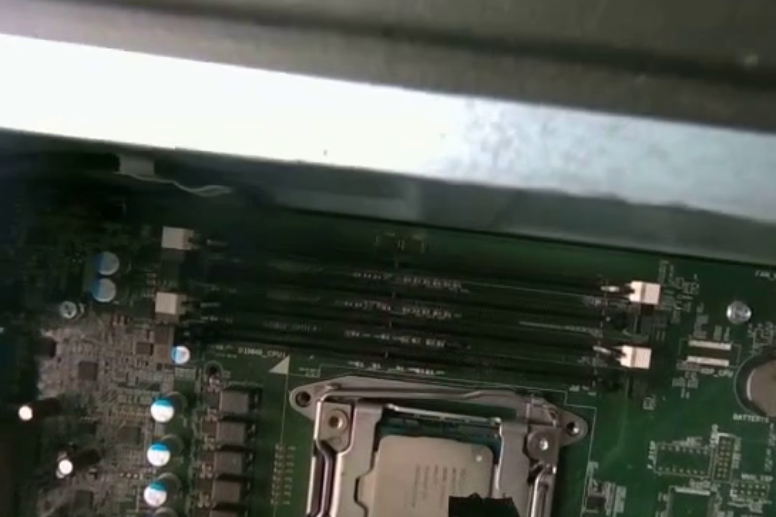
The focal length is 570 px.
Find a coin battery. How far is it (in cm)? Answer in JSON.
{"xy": [772, 382], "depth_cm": 19.3}
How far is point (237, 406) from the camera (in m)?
0.189
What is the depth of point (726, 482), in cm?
20.1
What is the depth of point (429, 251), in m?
0.193
